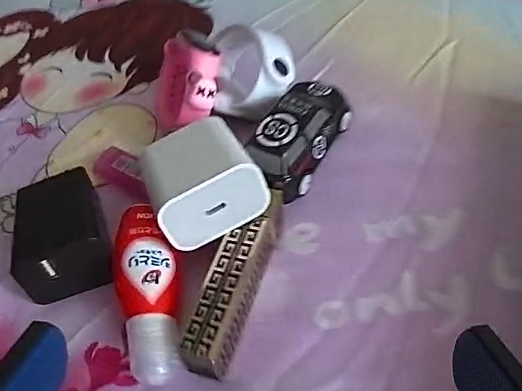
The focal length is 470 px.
- Which direction word would guide someone correctly about where the red tube is relative to the black charger seen at (59, 243), right or left?
- Right
- If you packed items into a bag while scanning the picture left to right, would the red tube go in after the black toy car?
- No
- So that the arms' paths don't cross, which object should the left-hand arm in the image handle, the black toy car or the white charger seen at (206, 186)?
- The white charger
